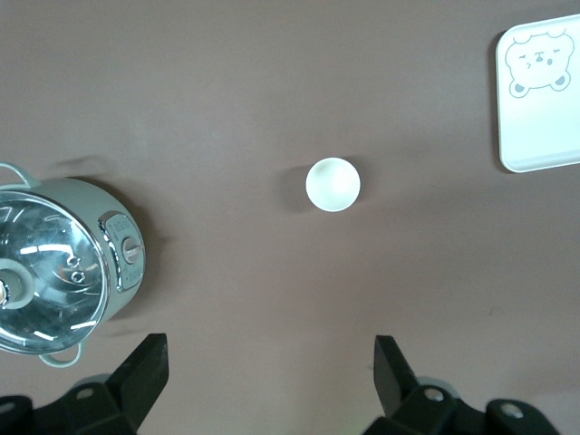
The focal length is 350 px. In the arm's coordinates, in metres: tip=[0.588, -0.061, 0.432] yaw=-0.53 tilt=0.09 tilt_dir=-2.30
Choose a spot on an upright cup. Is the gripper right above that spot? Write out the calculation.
Upright cup: at (333, 183)
Going straight down, the gripper lands at: (291, 212)
Error right in the image: about 0.063 m
Error up in the image: about 0.052 m
Image right, in the arm's axes = (cos(yaw), sin(yaw)) = (cos(-0.53), sin(-0.53)) = (0.863, -0.506)
Image up, in the arm's axes = (-sin(yaw), cos(yaw)) = (0.506, 0.863)
Move = error right * image right + error up * image up = 0.063 * (0.863, -0.506) + 0.052 * (0.506, 0.863) = (0.081, 0.013) m
Goal = tip + move = (0.588, -0.061) + (0.081, 0.013) = (0.669, -0.048) m
Length of the move = sqrt(0.081^2 + 0.013^2) = 0.082 m
Lined up (within 0.02 m)? 0.082 >= 0.02, so no
